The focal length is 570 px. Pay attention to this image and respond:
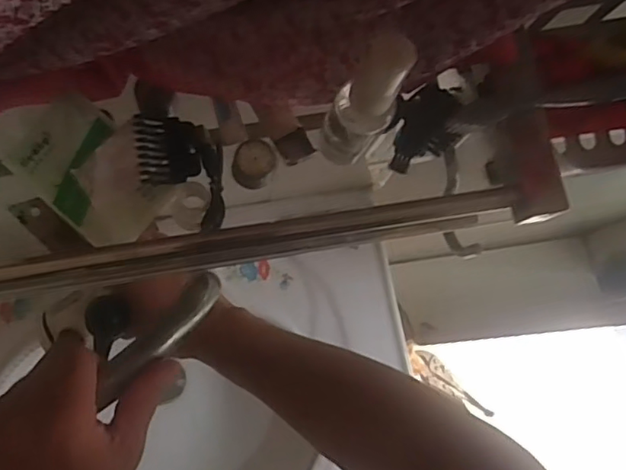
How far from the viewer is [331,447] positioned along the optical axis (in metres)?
0.447

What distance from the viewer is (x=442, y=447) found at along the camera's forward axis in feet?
1.322

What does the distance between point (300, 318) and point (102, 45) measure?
0.495 meters

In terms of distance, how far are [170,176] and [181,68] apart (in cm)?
5.8

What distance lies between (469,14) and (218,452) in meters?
0.648

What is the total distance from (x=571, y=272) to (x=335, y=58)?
50.17 inches

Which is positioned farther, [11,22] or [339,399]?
[339,399]

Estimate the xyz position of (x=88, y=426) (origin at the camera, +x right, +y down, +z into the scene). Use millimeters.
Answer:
(-121, 102, 289)

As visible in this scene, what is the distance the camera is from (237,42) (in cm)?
29.3

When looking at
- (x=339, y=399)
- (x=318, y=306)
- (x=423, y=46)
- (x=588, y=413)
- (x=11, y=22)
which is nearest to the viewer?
(x=11, y=22)

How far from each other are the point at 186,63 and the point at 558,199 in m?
0.198

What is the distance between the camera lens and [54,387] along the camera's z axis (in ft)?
0.955

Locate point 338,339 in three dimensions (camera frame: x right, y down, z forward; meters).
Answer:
(0.023, 0.123, 0.689)

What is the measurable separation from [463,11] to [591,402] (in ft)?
4.933

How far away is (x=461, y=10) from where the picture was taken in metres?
0.272

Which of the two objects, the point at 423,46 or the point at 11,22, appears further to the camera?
the point at 423,46

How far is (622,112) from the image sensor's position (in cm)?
38.4

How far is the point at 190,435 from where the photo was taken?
0.746 meters

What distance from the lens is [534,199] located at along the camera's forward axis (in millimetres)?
308

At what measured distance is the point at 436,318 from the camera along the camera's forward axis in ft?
4.712

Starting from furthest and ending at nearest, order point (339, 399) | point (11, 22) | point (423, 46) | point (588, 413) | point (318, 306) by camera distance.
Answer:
point (588, 413)
point (318, 306)
point (339, 399)
point (423, 46)
point (11, 22)

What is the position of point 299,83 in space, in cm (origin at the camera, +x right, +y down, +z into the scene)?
(-0.9, -7.8, 29.8)

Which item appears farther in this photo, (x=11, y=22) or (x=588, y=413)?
(x=588, y=413)
